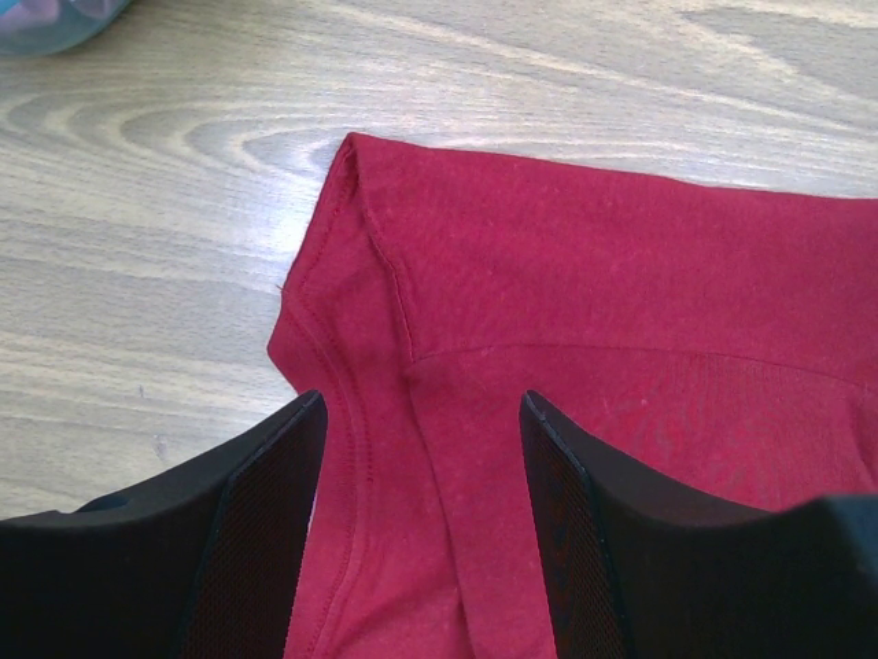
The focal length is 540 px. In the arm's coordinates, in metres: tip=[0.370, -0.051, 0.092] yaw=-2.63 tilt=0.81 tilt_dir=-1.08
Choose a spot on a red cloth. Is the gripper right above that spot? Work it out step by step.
Red cloth: pixel (696, 321)
Spot straight below the gripper: (423, 368)
Offset right in the picture ≈ 0.112 m
Offset up in the picture ≈ 0.018 m
Picture right, in the arm's axes = (cos(yaw), sin(yaw)) = (cos(-2.63), sin(-2.63)) = (-0.872, -0.490)
Picture up, in the arm's axes = (-sin(yaw), cos(yaw)) = (0.490, -0.872)
Move = offset right × picture right + offset up × picture up = 0.112 × (-0.872, -0.490) + 0.018 × (0.490, -0.872) = (-0.089, -0.071) m
Target = tip + move = (0.370, -0.051) + (-0.089, -0.071) = (0.281, -0.122) m
Length of the move = √((-0.089)² + (-0.071)²) = 0.114 m
Lined up (within 0.02 m)? 0.114 ≥ 0.02, so no
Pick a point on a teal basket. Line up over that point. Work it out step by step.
Teal basket: pixel (34, 26)
Spot straight below the gripper: (423, 368)
Offset right in the picture ≈ -0.128 m
Offset up in the picture ≈ 0.120 m
Picture right, in the arm's axes = (cos(yaw), sin(yaw)) = (cos(-2.63), sin(-2.63)) = (-0.872, -0.490)
Picture up, in the arm's axes = (-sin(yaw), cos(yaw)) = (0.490, -0.872)
Move = offset right × picture right + offset up × picture up = -0.128 × (-0.872, -0.490) + 0.120 × (0.490, -0.872) = (0.170, -0.042) m
Target = tip + move = (0.370, -0.051) + (0.170, -0.042) = (0.540, -0.093) m
Length of the move = √(0.170² + (-0.042)²) = 0.175 m
Lined up before moving (within 0.02 m)? 0.175 ≥ 0.02, so no
